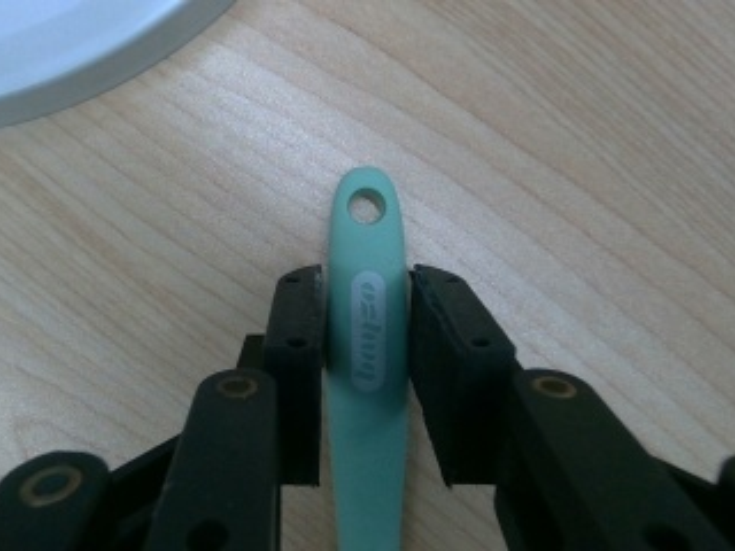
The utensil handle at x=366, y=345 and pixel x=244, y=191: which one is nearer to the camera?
the utensil handle at x=366, y=345
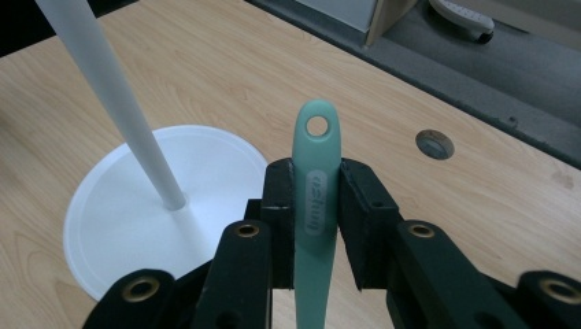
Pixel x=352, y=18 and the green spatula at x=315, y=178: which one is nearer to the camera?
the green spatula at x=315, y=178
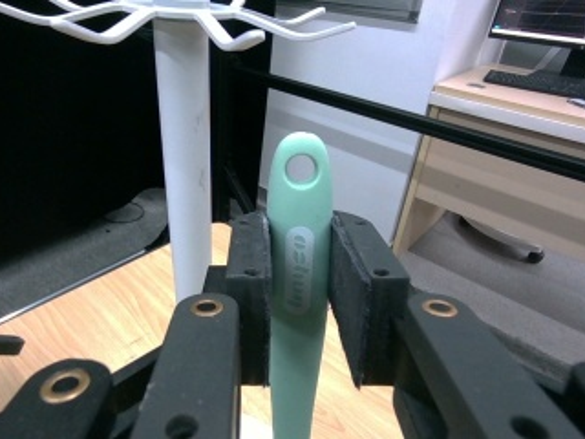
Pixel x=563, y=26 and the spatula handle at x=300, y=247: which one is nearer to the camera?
the spatula handle at x=300, y=247
